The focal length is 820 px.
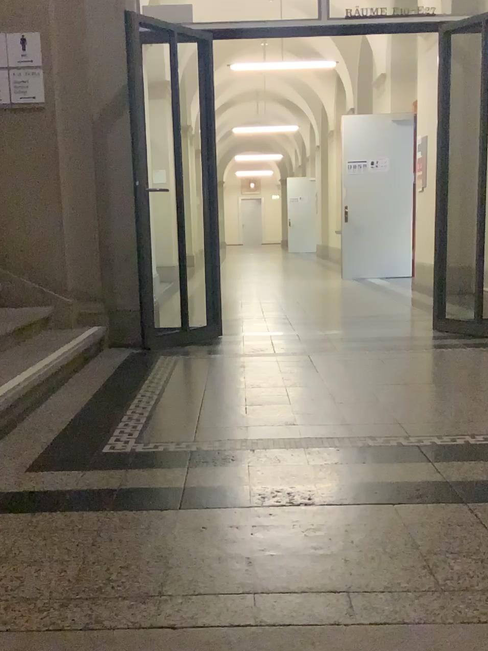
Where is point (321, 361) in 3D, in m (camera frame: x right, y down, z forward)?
(0.44, 0.20, 4.63)

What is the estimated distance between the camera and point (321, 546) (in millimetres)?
1996

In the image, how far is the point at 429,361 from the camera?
457 centimetres

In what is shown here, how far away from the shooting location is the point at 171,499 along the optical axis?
93.4 inches

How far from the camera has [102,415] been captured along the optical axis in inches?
137

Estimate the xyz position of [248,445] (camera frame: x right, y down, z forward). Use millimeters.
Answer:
(18, 436, 2942)

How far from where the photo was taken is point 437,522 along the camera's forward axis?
2.13 m

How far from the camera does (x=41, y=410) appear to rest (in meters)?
3.50

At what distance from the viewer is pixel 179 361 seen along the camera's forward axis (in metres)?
4.82

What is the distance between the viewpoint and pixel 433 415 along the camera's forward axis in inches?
131

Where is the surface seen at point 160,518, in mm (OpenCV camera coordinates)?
(-229, 530, 2216)

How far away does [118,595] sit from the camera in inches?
68.3
